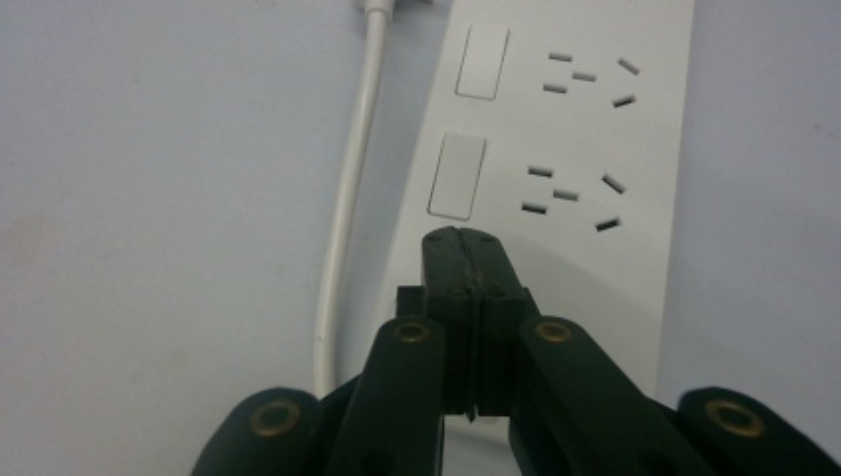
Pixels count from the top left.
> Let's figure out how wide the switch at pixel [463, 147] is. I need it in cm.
around 1.3 cm
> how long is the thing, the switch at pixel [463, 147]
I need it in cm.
around 2.8 cm
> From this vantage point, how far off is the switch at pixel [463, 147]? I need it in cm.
around 14.2 cm
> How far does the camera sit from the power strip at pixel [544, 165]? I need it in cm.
around 13.9 cm
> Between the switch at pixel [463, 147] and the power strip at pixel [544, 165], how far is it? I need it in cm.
around 2.7 cm
